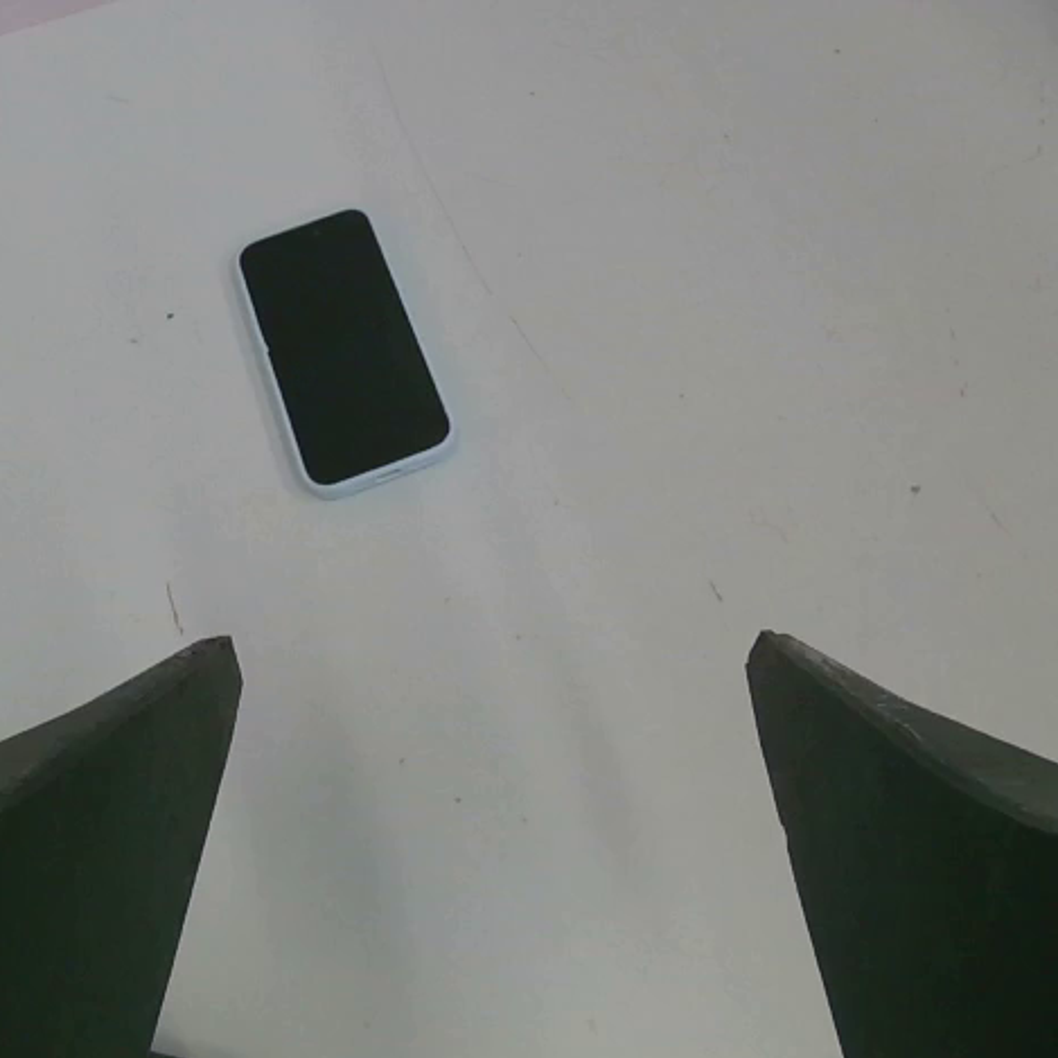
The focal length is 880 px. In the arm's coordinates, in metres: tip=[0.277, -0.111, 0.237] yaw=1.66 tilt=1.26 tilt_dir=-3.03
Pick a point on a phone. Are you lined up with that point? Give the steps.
Phone: pixel (359, 404)
Where the gripper would land if it went straight down: (533, 797)
Error right in the picture ≈ -0.079 m
Error up in the picture ≈ 0.177 m
Picture right, in the arm's axes = (cos(yaw), sin(yaw)) = (cos(1.66), sin(1.66)) = (-0.089, 0.996)
Picture up, in the arm's axes = (-sin(yaw), cos(yaw)) = (-0.996, -0.089)
Move = error right × picture right + error up × picture up = -0.079 × (-0.089, 0.996) + 0.177 × (-0.996, -0.089) = (-0.169, -0.094) m
Target = tip + move = (0.277, -0.111) + (-0.169, -0.094) = (0.108, -0.205) m
Length of the move = √((-0.169)² + (-0.094)²) = 0.193 m
Lined up (within 0.02 m)? 0.193 ≥ 0.02, so no
